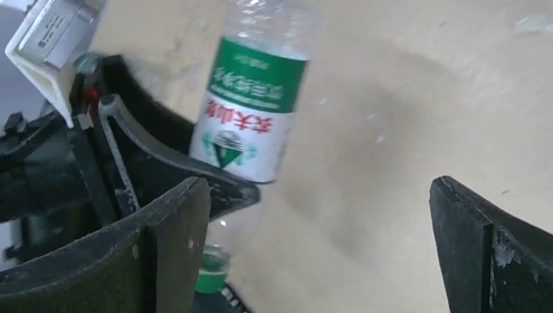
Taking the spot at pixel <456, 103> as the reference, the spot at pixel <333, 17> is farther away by 0.078 m.
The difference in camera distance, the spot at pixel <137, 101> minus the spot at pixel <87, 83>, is 0.048 m.
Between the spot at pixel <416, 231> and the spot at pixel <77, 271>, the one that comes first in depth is the spot at pixel <77, 271>.
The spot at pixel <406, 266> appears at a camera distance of 0.399 m.
